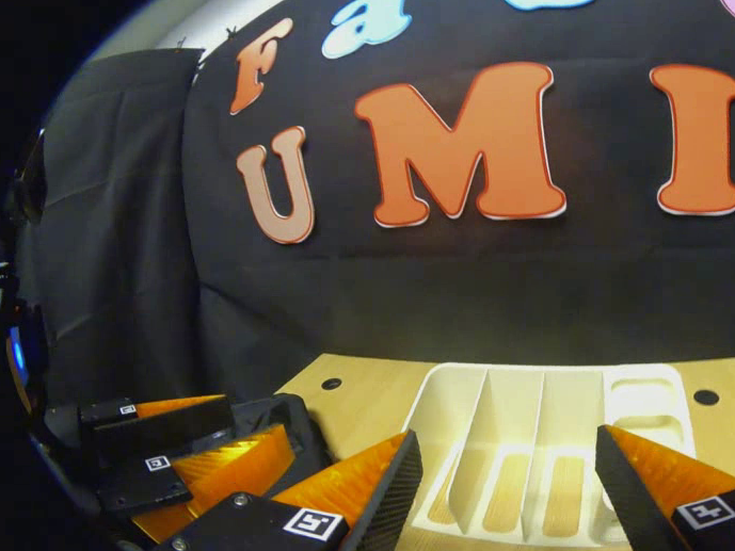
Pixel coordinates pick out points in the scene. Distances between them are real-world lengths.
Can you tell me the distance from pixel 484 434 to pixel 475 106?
59.7cm

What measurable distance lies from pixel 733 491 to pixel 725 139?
0.587m

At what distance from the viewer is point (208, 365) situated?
0.940 metres

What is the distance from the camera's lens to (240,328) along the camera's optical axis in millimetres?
1132

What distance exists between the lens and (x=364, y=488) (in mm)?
100

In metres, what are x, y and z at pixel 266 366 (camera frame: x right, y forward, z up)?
(-0.379, 1.142, -0.340)

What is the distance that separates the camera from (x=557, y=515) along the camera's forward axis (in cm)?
28.0

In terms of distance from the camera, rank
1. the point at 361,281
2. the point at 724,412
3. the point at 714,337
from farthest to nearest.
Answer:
the point at 361,281
the point at 714,337
the point at 724,412

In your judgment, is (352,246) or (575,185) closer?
(575,185)

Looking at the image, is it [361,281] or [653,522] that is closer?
[653,522]

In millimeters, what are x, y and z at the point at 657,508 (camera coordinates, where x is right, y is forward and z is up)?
(74, 49, -79)

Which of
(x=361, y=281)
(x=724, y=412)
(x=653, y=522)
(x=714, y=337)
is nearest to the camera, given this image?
(x=653, y=522)

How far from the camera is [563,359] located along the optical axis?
1.978 feet

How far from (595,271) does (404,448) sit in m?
0.529

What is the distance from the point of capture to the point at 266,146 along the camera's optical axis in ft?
2.550

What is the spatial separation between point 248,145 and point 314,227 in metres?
0.334

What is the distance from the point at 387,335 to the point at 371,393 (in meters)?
0.168

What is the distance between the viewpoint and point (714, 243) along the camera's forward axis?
343 mm

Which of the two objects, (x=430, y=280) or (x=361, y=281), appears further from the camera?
(x=361, y=281)

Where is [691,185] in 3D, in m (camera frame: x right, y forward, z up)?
(0.475, 0.334, 0.179)

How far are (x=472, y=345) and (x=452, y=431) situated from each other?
0.871ft

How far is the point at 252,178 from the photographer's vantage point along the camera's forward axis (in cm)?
84.3

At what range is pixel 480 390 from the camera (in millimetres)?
420
